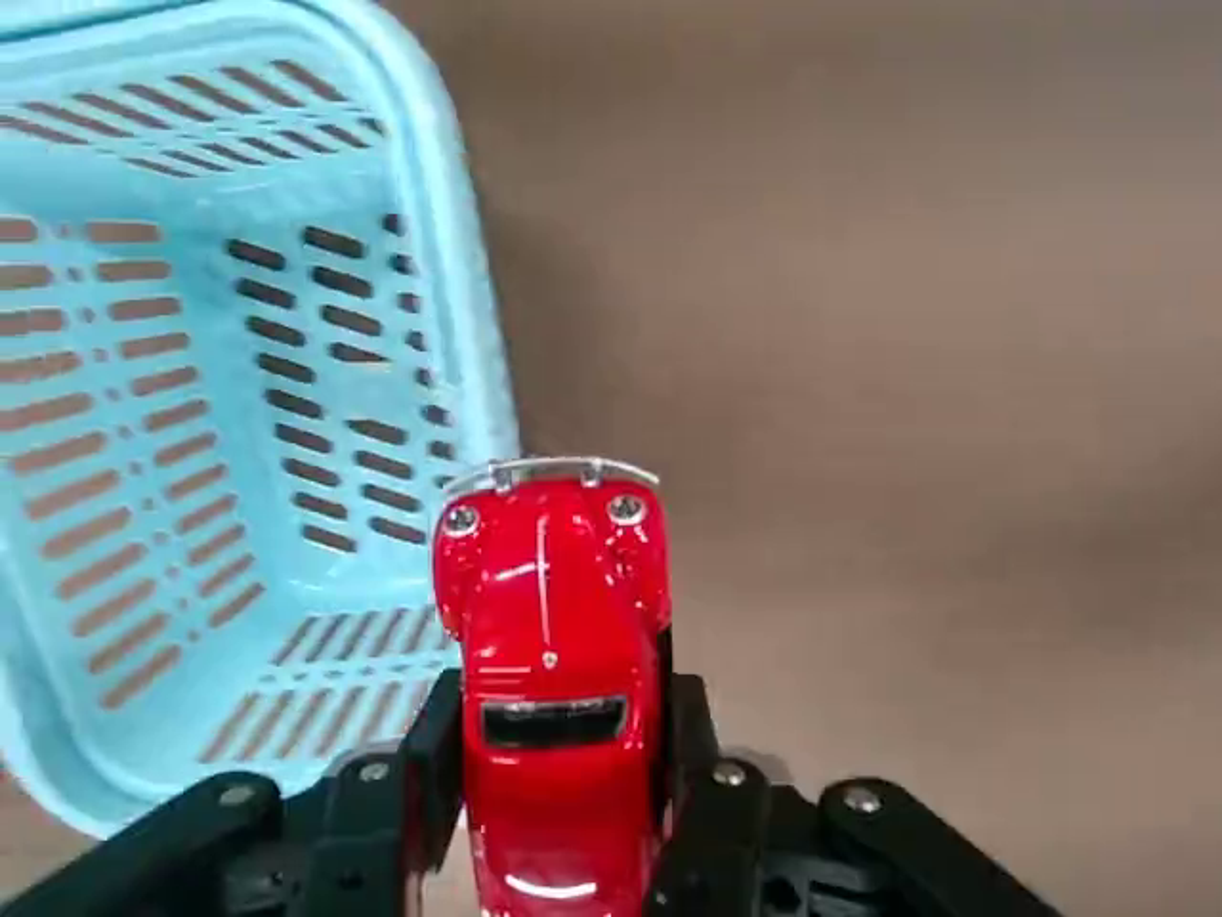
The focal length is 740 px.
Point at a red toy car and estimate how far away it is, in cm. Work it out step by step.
Pixel: (548, 558)
Edges: (464, 687), (665, 687)
Span in pixels = 665 - 464 = 201 px
Real span ≈ 3.5 cm
Depth = focal length × real span / span in pixels = 740 × 3.5 / 201 = 12.9 cm
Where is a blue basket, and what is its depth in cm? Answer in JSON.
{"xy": [252, 363], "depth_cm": 43.9}
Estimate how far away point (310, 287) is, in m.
0.42
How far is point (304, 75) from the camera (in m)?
0.27
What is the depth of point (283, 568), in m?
0.47
